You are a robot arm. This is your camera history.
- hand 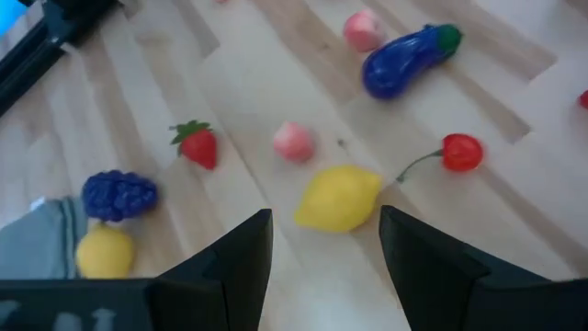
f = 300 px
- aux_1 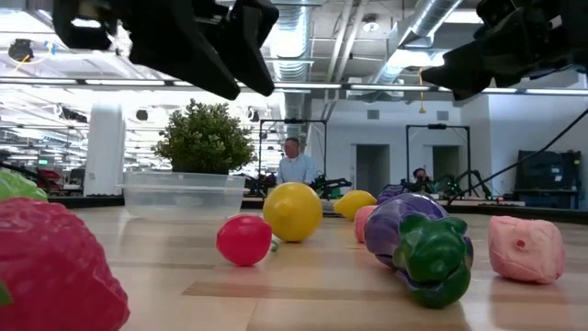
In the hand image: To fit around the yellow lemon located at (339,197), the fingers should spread 4.5 cm.
